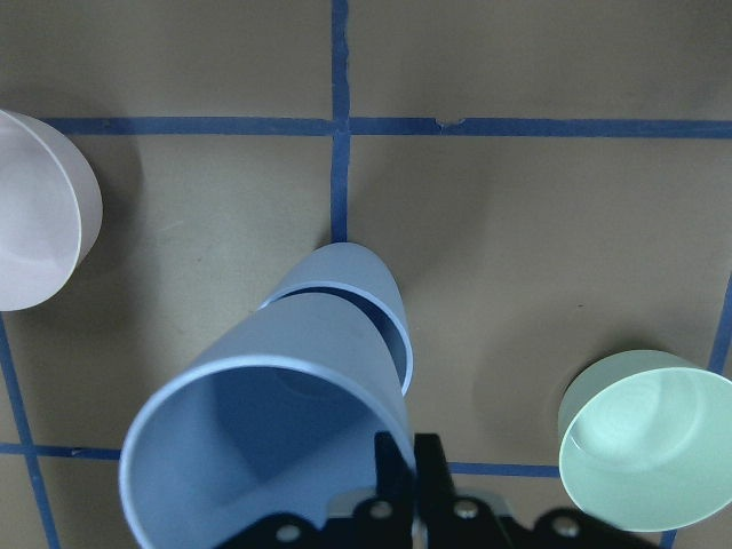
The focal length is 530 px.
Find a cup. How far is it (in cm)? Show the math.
Pixel: (49, 189)
Opposite edges: (50, 127), (50, 296)
Span in the image = 296 - 127 = 169 px
Actual span ≈ 9.6 cm
Distance = focal length * actual span / span in the image = 530 * 9.6 / 169 = 30.1 cm
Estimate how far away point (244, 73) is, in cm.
29.8
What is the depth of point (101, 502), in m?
0.412
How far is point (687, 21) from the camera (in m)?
0.276
